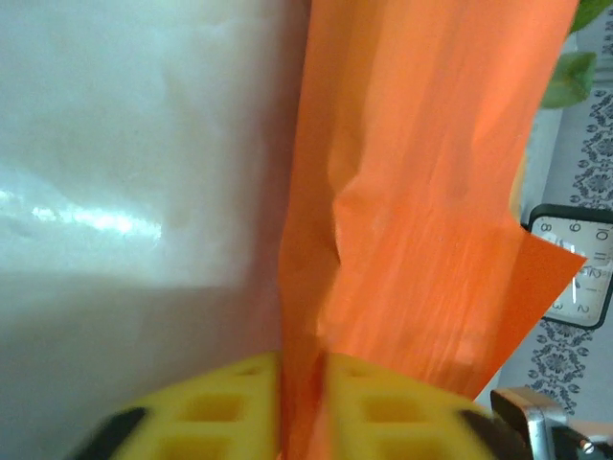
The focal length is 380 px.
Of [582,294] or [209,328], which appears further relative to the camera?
[582,294]

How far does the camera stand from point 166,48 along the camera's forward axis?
0.230 ft

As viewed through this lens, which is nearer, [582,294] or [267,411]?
[267,411]

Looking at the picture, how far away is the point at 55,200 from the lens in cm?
6.0

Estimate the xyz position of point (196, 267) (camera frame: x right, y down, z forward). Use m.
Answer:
(-0.023, 0.008, 0.085)

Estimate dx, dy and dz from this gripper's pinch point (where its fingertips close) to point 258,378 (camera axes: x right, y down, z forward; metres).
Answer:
(-0.009, -0.005, -0.018)

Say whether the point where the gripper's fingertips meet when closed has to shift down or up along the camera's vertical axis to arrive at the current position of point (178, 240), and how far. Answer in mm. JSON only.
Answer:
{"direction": "up", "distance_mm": 33}

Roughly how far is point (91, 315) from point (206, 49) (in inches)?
2.23

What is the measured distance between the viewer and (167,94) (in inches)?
2.83

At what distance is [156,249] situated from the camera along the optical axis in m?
0.076

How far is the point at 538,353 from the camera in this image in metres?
0.616

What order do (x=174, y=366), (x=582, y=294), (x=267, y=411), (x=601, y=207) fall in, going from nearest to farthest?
(x=267, y=411), (x=174, y=366), (x=582, y=294), (x=601, y=207)

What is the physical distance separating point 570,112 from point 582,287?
350 mm

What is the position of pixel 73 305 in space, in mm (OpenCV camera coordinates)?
(-40, 13, 66)

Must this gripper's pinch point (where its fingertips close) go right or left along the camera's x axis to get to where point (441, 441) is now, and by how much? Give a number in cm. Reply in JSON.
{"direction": "right", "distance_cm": 2.1}

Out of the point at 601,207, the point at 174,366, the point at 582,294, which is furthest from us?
the point at 601,207

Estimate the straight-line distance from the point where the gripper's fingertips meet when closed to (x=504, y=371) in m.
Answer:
0.677

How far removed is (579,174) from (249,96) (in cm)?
71.9

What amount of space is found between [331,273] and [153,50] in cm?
5.9

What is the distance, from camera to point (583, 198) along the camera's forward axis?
612 millimetres

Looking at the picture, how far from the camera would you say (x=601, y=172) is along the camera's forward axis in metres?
0.605

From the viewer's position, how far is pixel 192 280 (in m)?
0.085

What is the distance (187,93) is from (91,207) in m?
0.029

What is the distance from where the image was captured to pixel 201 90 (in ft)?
0.255

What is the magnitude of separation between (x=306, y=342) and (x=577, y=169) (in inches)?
28.32

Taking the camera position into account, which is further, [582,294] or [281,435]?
[582,294]

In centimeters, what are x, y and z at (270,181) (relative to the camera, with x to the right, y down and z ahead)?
(-0.8, -1.4, 9.9)
